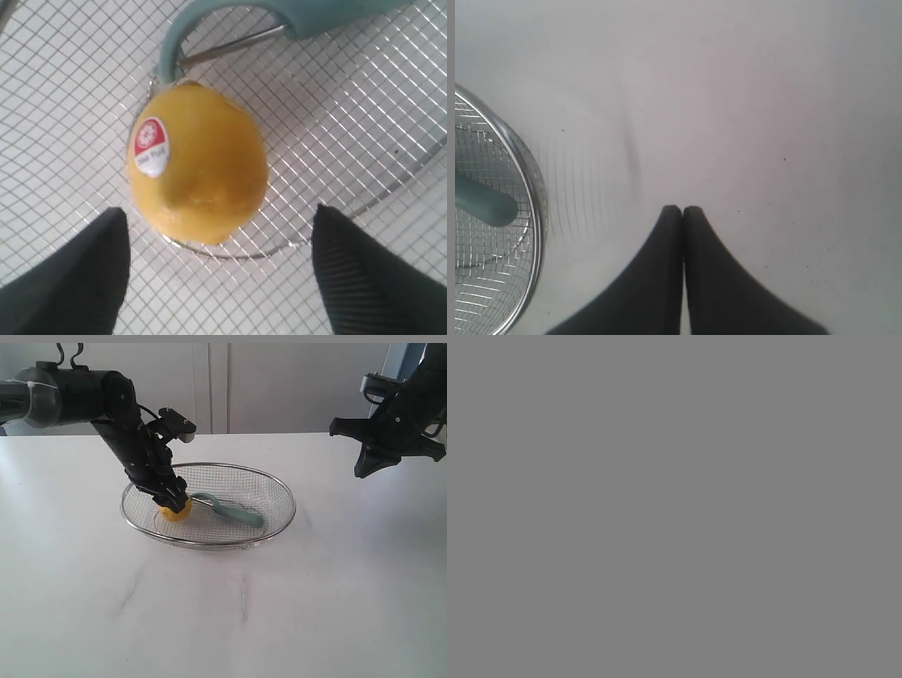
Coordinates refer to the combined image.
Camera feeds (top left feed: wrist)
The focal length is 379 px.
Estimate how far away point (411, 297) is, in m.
0.070
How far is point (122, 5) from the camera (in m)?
0.170
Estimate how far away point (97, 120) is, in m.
0.188
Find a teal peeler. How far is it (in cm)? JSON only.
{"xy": [333, 3], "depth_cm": 16.8}
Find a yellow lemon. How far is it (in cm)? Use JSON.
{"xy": [198, 163], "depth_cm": 13.2}
